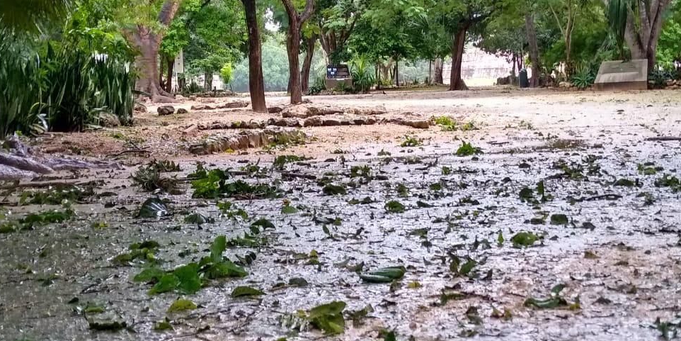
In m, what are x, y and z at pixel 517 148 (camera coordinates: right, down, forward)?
(1.76, -0.22, 8.21)

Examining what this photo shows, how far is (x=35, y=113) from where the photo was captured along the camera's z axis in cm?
1086

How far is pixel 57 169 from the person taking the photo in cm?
736

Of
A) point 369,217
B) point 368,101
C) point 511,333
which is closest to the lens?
point 511,333

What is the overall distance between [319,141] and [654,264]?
689 cm

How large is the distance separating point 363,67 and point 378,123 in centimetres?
2106

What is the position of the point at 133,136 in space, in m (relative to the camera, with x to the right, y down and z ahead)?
(-2.76, -0.45, 11.20)

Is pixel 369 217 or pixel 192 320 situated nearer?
pixel 192 320

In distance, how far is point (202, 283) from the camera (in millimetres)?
3211

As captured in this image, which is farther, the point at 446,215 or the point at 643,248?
the point at 446,215

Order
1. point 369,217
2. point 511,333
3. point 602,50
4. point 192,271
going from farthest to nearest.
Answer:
point 602,50 > point 369,217 > point 192,271 > point 511,333

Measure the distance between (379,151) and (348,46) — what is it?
26851mm

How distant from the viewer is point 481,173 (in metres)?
6.38

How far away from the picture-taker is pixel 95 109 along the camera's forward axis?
12.5 metres

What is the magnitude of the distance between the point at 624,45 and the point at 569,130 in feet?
52.5

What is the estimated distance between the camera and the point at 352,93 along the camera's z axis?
31748mm

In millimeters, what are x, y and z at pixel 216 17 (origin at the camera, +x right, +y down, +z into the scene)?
(-5276, -6535, 35997)

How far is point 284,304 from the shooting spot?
291 cm

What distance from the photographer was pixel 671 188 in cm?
515

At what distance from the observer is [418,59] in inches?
1663

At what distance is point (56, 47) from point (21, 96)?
354 centimetres

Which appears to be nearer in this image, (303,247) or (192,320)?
(192,320)

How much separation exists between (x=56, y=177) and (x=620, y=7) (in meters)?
17.9
